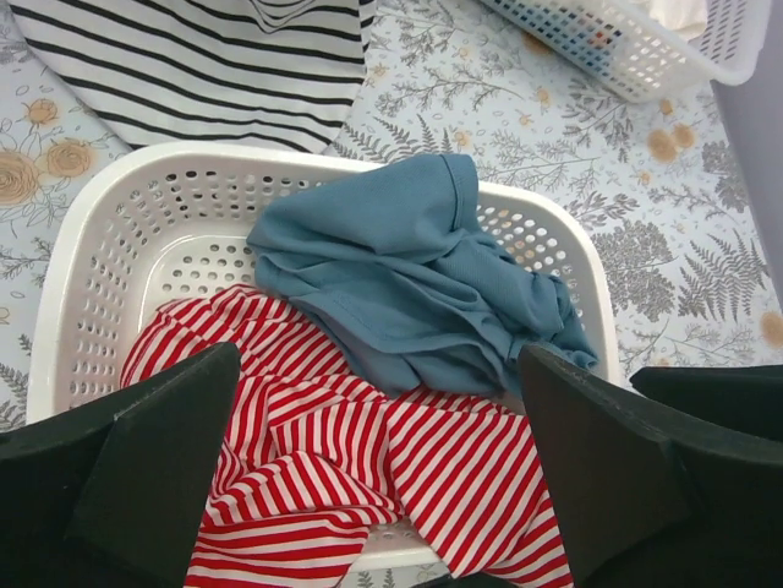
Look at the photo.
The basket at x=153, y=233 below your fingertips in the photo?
No

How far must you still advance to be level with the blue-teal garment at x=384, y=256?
~14.6 centimetres

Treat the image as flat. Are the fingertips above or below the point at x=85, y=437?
Above

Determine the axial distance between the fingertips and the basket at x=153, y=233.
~16.1 centimetres

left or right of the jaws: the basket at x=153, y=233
Left

